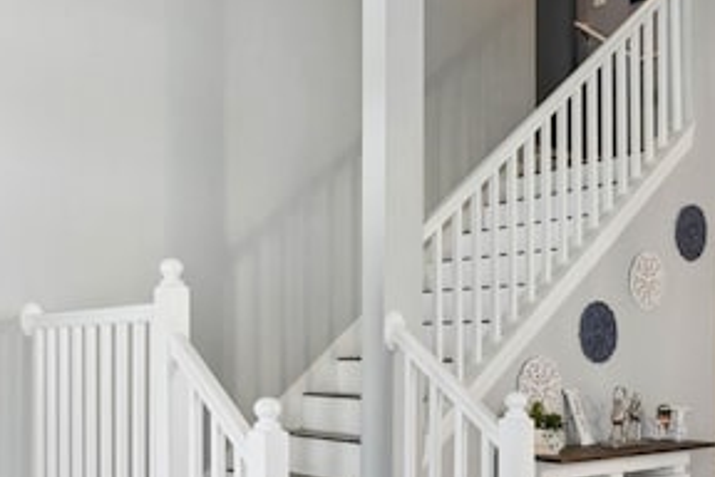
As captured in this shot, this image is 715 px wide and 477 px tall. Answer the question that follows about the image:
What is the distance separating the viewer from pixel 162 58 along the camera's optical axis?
15.1ft

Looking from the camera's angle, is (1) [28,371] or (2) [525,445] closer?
(2) [525,445]

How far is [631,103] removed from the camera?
543cm

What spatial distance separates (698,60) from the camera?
5.75 metres

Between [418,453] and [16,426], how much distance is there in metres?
1.67

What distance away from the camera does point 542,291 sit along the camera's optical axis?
4735 mm

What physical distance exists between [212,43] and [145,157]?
0.71 metres

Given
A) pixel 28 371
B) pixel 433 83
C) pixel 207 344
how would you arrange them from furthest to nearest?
pixel 433 83 → pixel 207 344 → pixel 28 371

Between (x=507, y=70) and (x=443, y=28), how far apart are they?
651 millimetres

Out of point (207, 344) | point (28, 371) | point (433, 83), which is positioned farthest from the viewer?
point (433, 83)

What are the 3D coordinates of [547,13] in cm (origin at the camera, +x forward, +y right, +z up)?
(717, 124, 150)

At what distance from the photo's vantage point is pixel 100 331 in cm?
357

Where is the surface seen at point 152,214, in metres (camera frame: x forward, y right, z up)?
(4.50, -0.96, 0.11)

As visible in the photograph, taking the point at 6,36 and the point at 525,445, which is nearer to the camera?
the point at 525,445

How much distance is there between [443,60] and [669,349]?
2132 mm

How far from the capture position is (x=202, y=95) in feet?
15.6

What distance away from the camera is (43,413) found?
381cm

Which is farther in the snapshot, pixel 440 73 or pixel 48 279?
pixel 440 73

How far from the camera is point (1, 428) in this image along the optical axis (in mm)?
3855

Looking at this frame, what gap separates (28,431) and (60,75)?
5.11 ft

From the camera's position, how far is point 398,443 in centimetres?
381

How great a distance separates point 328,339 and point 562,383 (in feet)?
4.07

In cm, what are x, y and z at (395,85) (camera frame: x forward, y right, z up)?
(395, 13, 58)
